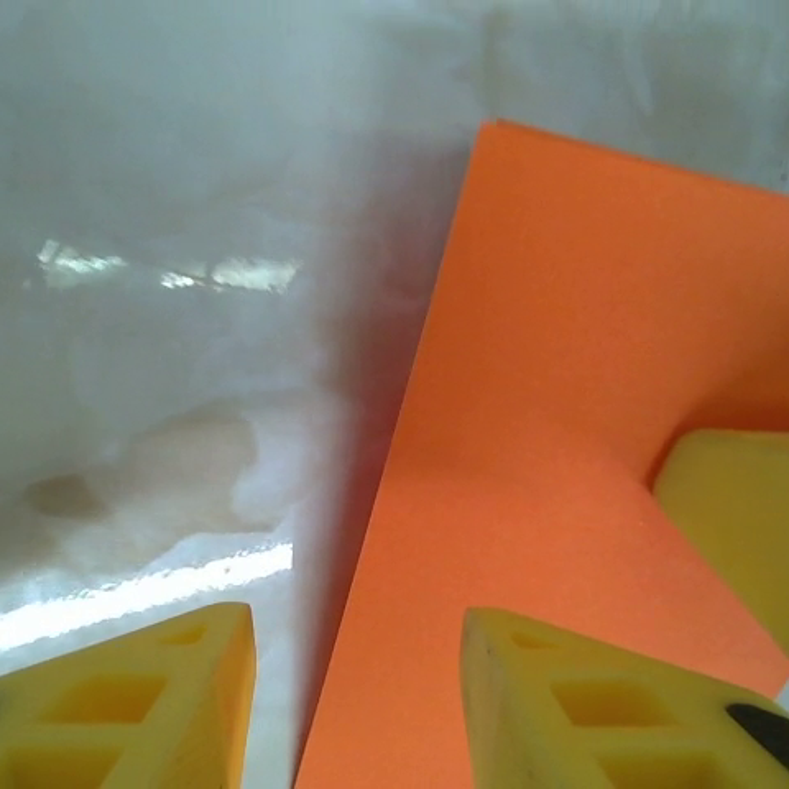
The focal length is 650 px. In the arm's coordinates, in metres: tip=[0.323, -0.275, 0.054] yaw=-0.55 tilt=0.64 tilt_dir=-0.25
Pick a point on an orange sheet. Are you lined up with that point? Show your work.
Orange sheet: pixel (625, 299)
Spot straight below the gripper: (241, 532)
Gap right in the image ≈ 0.049 m
Gap up in the image ≈ 0.046 m
Image right, in the arm's axes = (cos(yaw), sin(yaw)) = (cos(-0.55), sin(-0.55)) = (0.853, -0.523)
Image up, in the arm's axes = (-sin(yaw), cos(yaw)) = (0.523, 0.853)
Move = gap right × image right + gap up × image up = 0.049 × (0.853, -0.523) + 0.046 × (0.523, 0.853) = (0.066, 0.014) m
New position = tip + move = (0.323, -0.275) + (0.066, 0.014) = (0.389, -0.261) m
Length of the move = √(0.066² + 0.014²) = 0.067 m
Lined up (within 0.02 m)? 0.067 ≥ 0.02, so no
